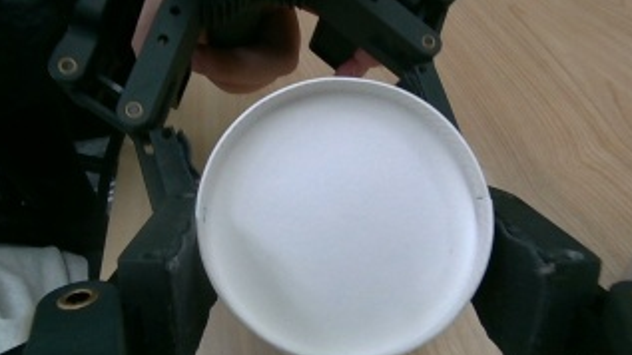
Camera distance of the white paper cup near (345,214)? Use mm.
81 millimeters

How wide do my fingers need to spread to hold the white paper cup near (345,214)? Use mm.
53 millimeters

